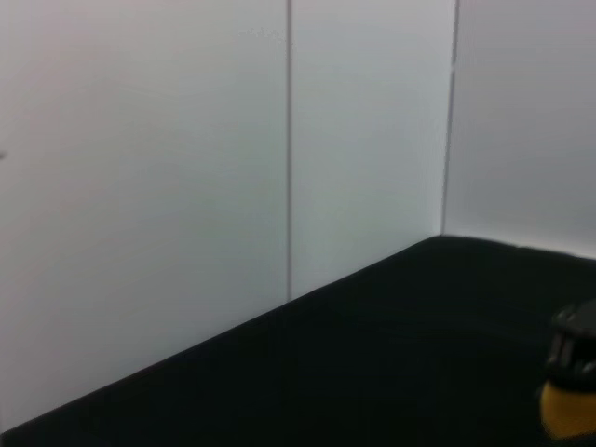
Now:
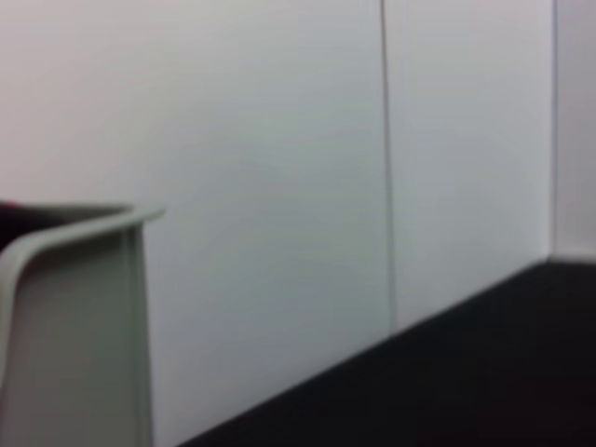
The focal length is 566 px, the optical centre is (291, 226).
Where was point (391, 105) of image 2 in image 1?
[300, 74]
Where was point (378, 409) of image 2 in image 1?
[265, 378]
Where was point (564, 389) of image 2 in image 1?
[442, 362]
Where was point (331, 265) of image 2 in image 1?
[228, 233]
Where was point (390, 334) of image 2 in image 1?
[284, 305]
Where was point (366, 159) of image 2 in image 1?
[271, 127]
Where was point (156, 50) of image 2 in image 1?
out of view
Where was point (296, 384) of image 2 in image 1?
[184, 352]
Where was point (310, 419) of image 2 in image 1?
[195, 388]
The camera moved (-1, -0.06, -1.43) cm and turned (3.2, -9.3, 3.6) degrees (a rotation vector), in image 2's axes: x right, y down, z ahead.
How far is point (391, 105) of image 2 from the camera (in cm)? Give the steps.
Match in image 1: (300, 74)
Lens distortion: small
Corrected for the turn = (300, 74) rotated by (-3.2, 9.3, -3.6) degrees = (383, 102)
Parallax in x = 383 - 391 = -8 px, too small to triangulate
Depth: about 63.7 cm
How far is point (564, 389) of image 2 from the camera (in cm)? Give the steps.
Match in image 1: (442, 362)
Lens distortion: small
Corrected for the turn = (442, 362) rotated by (-3.2, 9.3, -3.6) degrees = (559, 392)
Parallax in x = 559 - 564 = -5 px, too small to triangulate
Depth: about 58.3 cm
